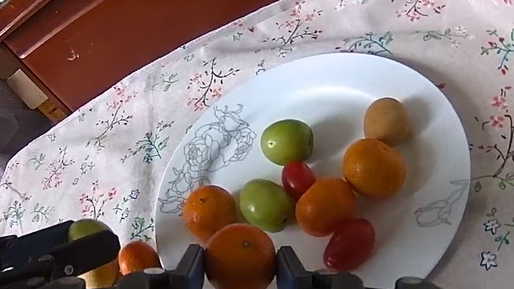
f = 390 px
> Would the orange fruit near <327, 202> be too wide to fit between fingers spread 6 cm apart?
no
> Centring the tangerine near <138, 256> horizontally in the frame: does it need to travel right or left?
right
> If someone slid the tangerine over to the orange fruit near <327, 202>, would it travel up or down in the frame?
up
> The white plate near <321, 90> stays where it is. Does the orange fruit near <327, 202> need to move up or down in the image to get there?
up
> In this photo, with respect to the tangerine, does the orange fruit near <327, 202> appear left or right?
right
> which way does the white plate near <321, 90> need to move to get to the tangerine? left or right?
left
